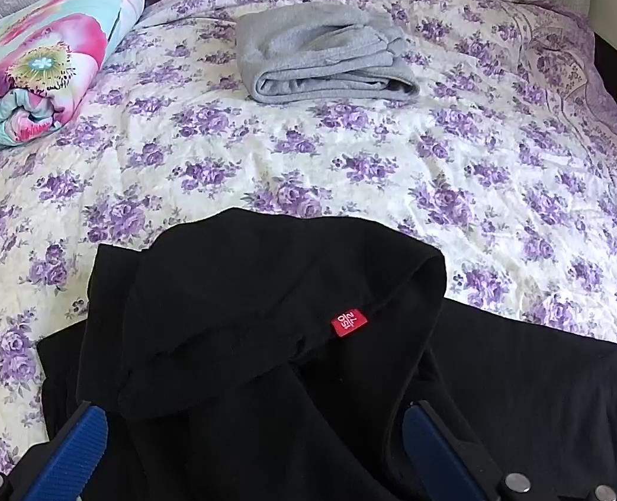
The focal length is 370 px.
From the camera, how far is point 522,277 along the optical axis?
0.986ft

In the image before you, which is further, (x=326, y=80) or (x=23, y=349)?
(x=326, y=80)

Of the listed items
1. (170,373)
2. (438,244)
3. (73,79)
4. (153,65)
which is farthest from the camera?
(153,65)

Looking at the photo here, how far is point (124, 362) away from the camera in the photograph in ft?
0.575

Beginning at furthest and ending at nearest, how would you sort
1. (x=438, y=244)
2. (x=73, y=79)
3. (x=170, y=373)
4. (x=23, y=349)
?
(x=73, y=79) > (x=438, y=244) > (x=23, y=349) > (x=170, y=373)

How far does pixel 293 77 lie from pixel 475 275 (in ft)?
0.995

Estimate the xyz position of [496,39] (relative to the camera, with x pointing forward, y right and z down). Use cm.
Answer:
(52.6, 35.6, -39.7)

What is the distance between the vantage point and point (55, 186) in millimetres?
314

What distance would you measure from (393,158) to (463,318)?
18.6 cm

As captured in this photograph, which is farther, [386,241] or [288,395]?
[386,241]

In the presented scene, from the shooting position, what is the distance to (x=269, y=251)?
9.06 inches

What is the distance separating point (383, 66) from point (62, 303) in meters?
0.465

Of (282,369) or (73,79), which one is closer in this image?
(282,369)

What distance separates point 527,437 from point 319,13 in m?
0.543

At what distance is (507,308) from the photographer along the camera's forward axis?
0.932ft

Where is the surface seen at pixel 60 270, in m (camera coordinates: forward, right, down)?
(0.262, -0.212, 0.010)

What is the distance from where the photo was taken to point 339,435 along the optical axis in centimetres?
18.1

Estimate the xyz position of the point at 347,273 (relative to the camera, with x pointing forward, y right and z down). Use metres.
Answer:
(0.227, 0.025, 0.014)

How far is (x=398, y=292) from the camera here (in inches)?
9.00

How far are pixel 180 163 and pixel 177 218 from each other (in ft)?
0.245

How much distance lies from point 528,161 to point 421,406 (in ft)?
1.449

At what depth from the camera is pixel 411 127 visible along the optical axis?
41.3cm

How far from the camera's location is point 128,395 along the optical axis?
0.566ft
